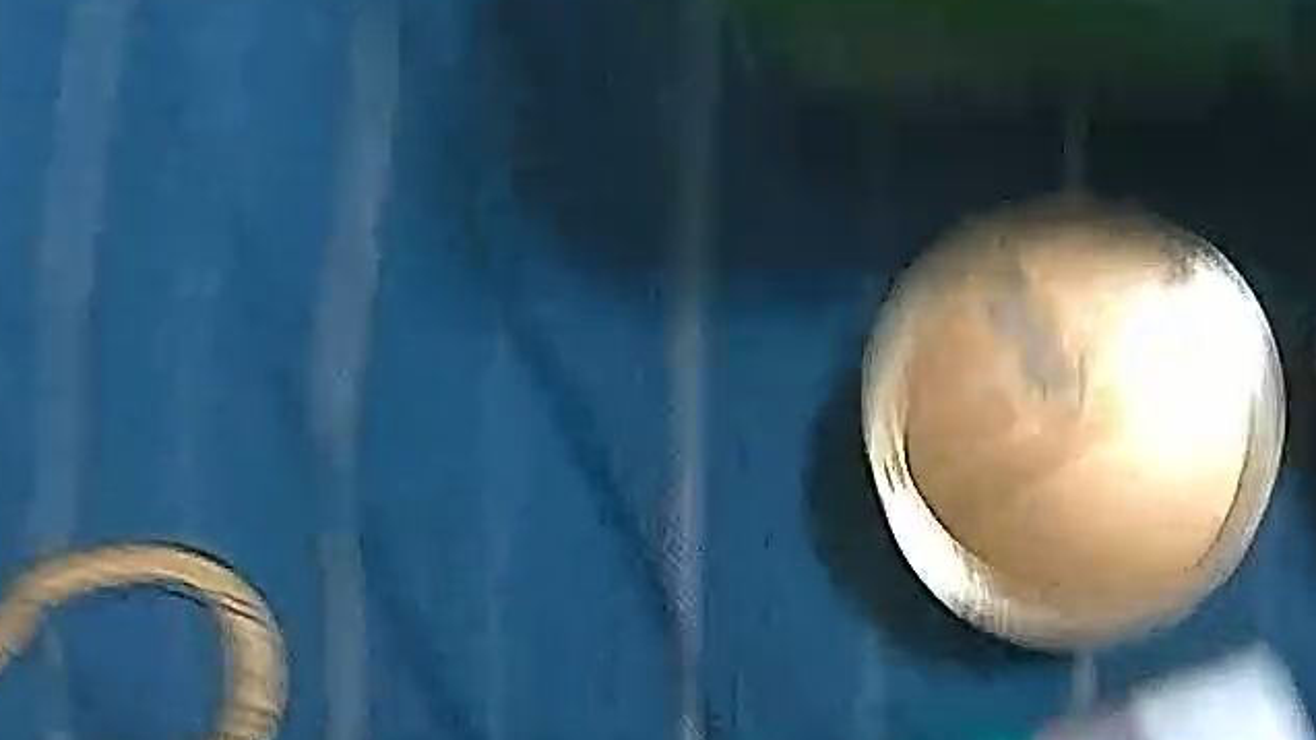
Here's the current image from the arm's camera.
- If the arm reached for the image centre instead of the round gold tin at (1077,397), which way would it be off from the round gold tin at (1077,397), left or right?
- Left.
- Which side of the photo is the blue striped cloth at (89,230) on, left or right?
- Left.
